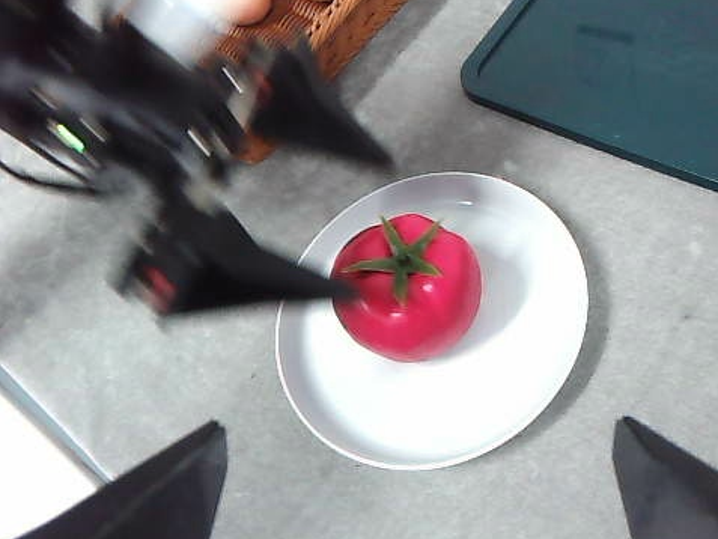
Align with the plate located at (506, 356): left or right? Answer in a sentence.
Relative to my fingers, the plate located at (506, 356) is on my right.
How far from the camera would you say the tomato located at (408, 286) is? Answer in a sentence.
In this image, the depth of the tomato located at (408, 286) is roughly 33.4 centimetres.
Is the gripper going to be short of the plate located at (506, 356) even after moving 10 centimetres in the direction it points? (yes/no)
yes
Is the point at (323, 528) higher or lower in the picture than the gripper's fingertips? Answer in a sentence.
In the picture, the point at (323, 528) appears lower than the gripper's fingertips.
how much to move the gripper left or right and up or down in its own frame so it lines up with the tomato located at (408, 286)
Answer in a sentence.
Aligning the claw with the tomato located at (408, 286) in the end effector's frame takes 0.6 centimetres left and 5.3 centimetres down.
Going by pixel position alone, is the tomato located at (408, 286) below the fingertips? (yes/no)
No.
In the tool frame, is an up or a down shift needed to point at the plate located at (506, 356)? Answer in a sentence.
For pointing at the plate located at (506, 356), the required vertical shift in the end effector's frame is down.
